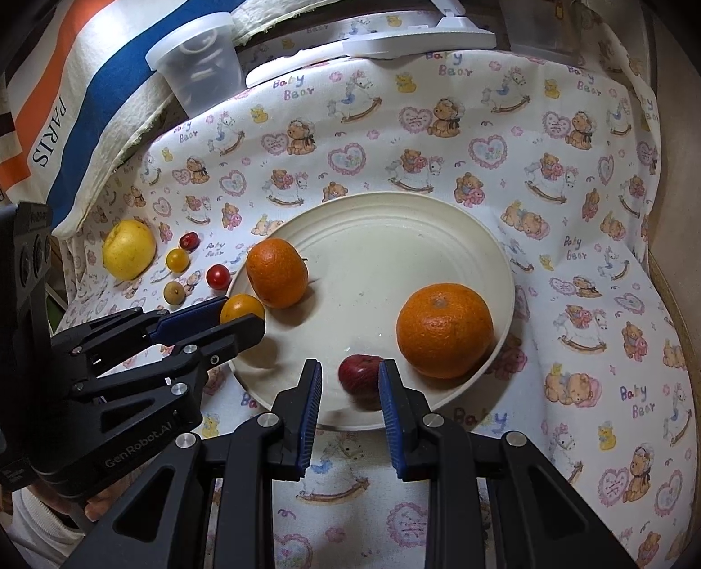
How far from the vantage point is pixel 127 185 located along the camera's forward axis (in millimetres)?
280

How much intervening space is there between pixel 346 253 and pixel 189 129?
0.218m

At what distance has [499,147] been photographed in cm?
19.9

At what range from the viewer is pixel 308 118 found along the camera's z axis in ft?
0.699

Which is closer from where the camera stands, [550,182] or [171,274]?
[550,182]

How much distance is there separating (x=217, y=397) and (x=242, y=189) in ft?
0.722

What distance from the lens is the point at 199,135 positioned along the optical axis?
0.227 metres

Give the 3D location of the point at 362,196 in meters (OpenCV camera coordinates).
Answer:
(0.011, -0.079, 0.238)

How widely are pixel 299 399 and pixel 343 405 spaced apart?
60 mm

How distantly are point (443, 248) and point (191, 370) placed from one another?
180 mm

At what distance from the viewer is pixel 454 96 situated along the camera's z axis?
0.177 m

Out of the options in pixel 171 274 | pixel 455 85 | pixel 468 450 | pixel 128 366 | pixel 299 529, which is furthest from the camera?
pixel 171 274

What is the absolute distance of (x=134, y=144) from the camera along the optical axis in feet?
0.714

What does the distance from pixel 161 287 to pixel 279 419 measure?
0.289 meters

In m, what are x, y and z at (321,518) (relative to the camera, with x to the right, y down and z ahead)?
(-0.015, 0.122, 0.105)

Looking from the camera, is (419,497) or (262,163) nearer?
(419,497)

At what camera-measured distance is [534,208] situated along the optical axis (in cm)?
20.6

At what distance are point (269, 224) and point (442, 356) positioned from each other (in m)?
0.239

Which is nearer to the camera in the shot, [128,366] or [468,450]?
[468,450]

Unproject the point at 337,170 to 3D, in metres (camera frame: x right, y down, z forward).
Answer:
(-0.012, -0.110, 0.252)

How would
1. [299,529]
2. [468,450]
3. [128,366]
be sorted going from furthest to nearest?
1. [128,366]
2. [299,529]
3. [468,450]

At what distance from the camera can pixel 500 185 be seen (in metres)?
0.217

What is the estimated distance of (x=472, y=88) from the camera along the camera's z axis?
16.8 centimetres
